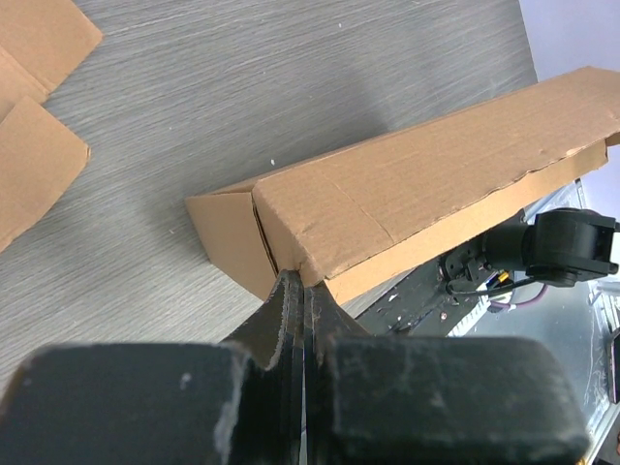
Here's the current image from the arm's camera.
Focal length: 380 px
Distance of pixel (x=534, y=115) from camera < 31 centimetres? Yes
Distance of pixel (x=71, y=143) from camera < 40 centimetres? Yes
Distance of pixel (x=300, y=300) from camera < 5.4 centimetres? No
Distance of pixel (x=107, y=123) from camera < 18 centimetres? No
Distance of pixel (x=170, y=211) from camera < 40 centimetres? Yes
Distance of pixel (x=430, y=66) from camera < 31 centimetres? No
